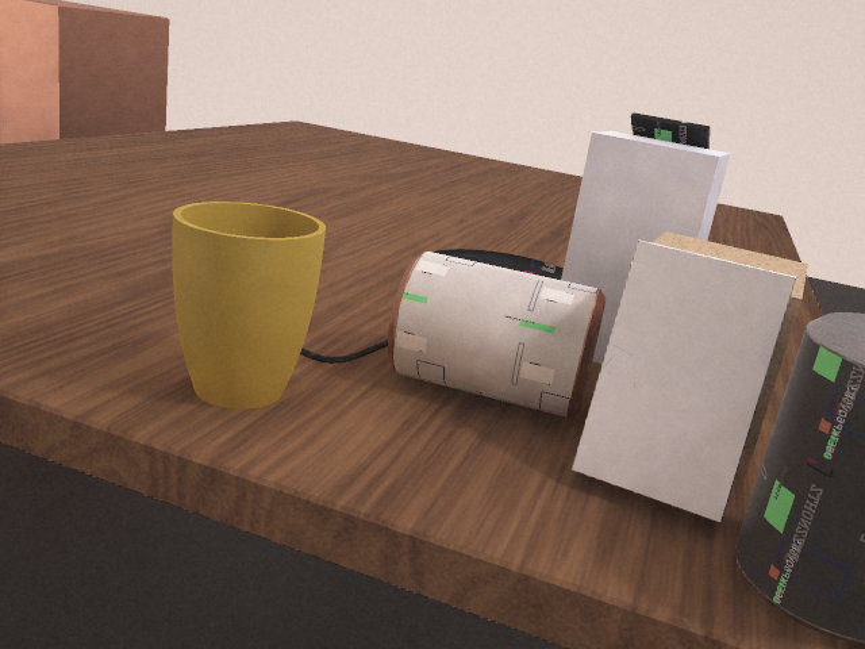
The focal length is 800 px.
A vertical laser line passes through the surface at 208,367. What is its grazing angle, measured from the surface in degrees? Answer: 14
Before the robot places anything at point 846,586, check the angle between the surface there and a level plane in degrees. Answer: 90
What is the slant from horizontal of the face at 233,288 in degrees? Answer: 87
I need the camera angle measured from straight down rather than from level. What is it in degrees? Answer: 71
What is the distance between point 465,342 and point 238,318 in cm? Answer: 12
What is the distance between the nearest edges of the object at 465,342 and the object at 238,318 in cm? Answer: 5
